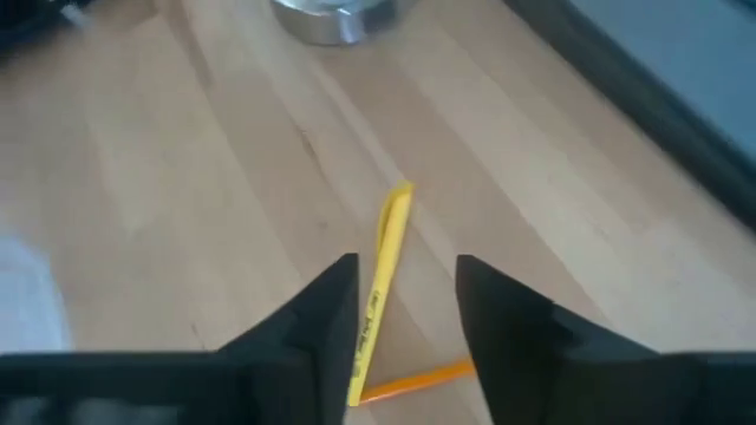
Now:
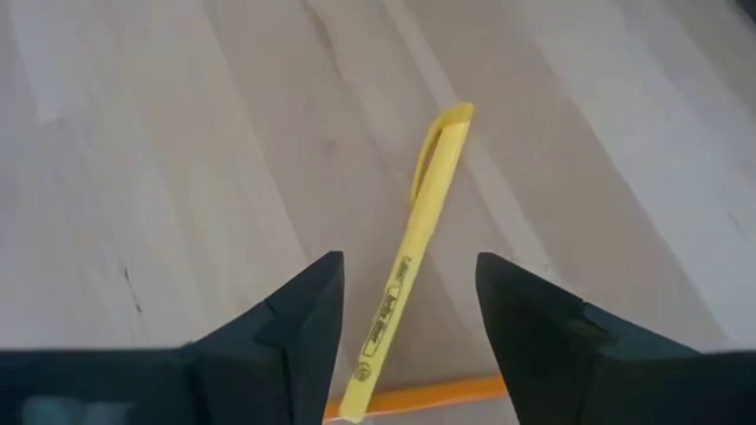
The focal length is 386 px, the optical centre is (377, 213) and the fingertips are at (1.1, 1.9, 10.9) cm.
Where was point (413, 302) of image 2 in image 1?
[384, 321]
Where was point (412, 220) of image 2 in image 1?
[379, 266]
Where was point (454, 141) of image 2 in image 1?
[402, 208]
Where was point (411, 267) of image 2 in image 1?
[380, 298]
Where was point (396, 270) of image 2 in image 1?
[370, 301]
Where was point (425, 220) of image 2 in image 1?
[388, 265]
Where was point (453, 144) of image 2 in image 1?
[401, 211]
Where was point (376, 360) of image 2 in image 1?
[363, 362]
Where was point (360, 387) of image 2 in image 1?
[354, 382]
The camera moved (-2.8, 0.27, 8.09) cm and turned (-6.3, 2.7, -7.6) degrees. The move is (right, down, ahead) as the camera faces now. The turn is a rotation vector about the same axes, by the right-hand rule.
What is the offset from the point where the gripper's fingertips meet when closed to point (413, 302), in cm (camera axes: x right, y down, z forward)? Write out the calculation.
Same point in image 1: (384, 321)
Lens distortion: small
With the camera's turn undone = (384, 321) rotated by (6.3, -2.7, 7.6) degrees = (355, 275)
Shift in x = 355 - 413 = -58 px
Pixels from centre = 355 - 377 = -22 px
Depth = (focal length × move right - pixels from centre × move ahead) / shift = (386 × (-2.8) - (-22) × 8.09) / (-58) = (-1080.8 - (-177.98)) / (-58) = -902.82 / (-58) = 15.6 cm
Right of the camera = (x - centre x) × depth / focal length = (413 - 377) × 15.6 / 386 = 1.5 cm
Down from the camera = (y - centre y) × depth / focal length = (302 - 213) × 15.6 / 386 = 3.6 cm
From the fingertips = (right, down, depth) - fingertips = (1.5, 3.6, 15.6) - (1.1, 1.9, 10.9) = (0.4, 1.7, 4.7) cm
Is that point where the fingertips would close? no
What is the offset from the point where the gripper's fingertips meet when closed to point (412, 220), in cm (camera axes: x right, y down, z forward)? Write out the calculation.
Same point in image 1: (379, 266)
Lens distortion: small
With the camera's turn undone = (379, 266) rotated by (6.3, -2.7, 7.6) degrees = (357, 222)
Shift in x = 357 - 412 = -55 px
Pixels from centre = 357 - 377 = -20 px
Depth = (focal length × move right - pixels from centre × move ahead) / shift = (386 × (-2.8) - (-20) × 8.09) / (-55) = (-1080.8 - (-161.8)) / (-55) = -919 / (-55) = 16.7 cm
Right of the camera = (x - centre x) × depth / focal length = (412 - 377) × 16.7 / 386 = 1.5 cm
Down from the camera = (y - centre y) × depth / focal length = (220 - 213) × 16.7 / 386 = 0.3 cm
From the fingertips = (right, down, depth) - fingertips = (1.5, 0.3, 16.7) - (1.1, 1.9, 10.9) = (0.4, -1.6, 5.8) cm
Is that point where the fingertips would close? no
